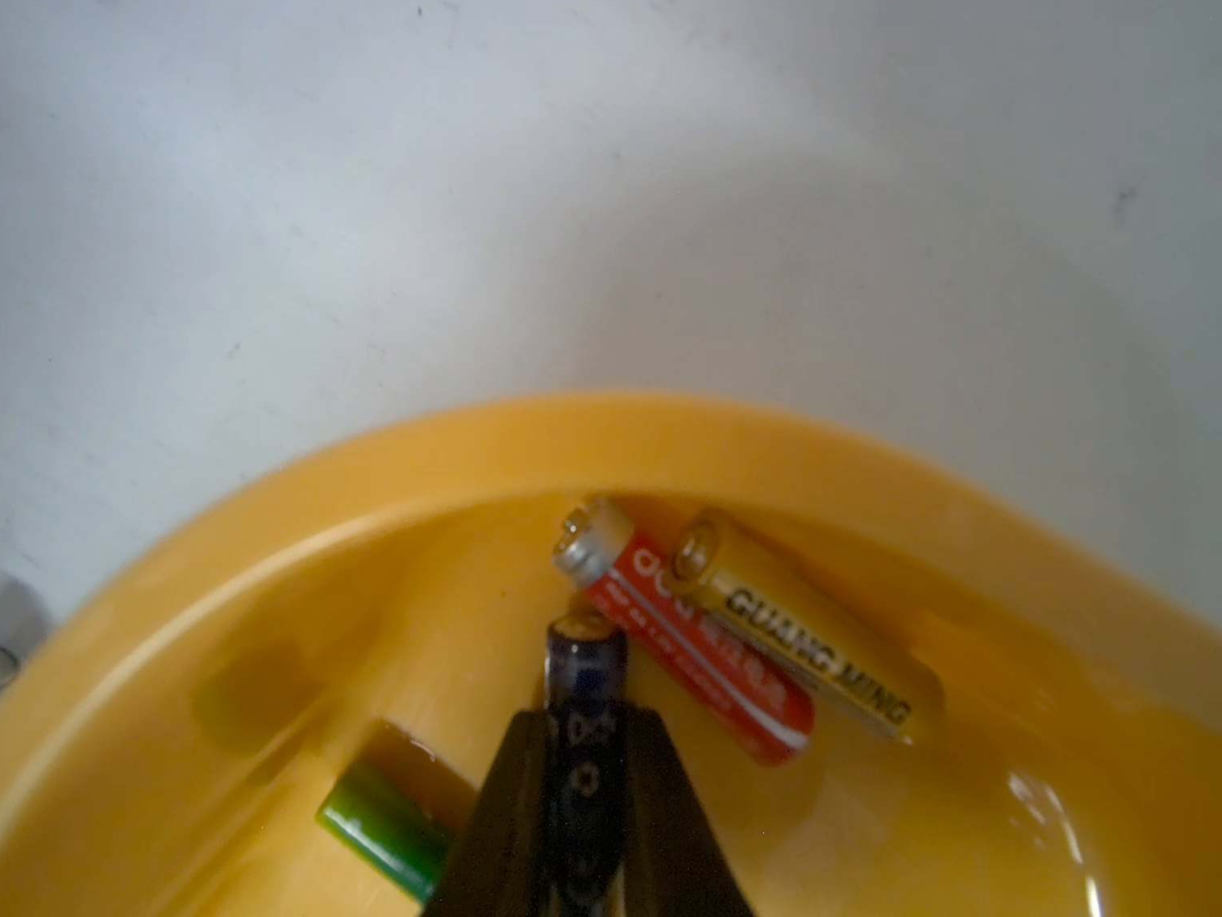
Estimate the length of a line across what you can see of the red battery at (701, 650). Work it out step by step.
Actual size ≈ 4.9 cm
Edges: (567, 517), (803, 750)
Size in pixels = √((803 - 567)² + (750 - 517)²) = 332 px
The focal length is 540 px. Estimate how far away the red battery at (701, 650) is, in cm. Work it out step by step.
Distance from the camera = focal length · actual size / size in pixels = 540 · 4.9 / 332 = 8.0 cm
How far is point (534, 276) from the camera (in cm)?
9.2
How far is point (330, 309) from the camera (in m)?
0.092
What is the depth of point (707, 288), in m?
0.093
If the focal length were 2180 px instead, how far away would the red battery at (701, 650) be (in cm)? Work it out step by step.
Distance from the camera = focal length · actual size / size in pixels = 2180 · 4.9 / 332 = 32.2 cm
